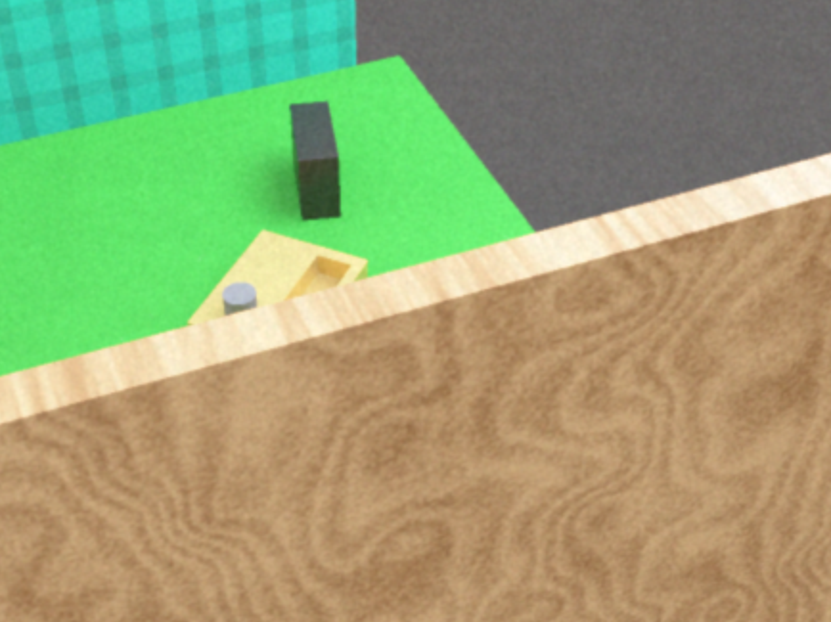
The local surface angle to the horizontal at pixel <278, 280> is 0 degrees.
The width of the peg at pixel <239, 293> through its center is 1.1in.
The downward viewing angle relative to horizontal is 42 degrees.
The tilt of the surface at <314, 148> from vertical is 89 degrees.
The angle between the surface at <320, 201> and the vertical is 0 degrees.
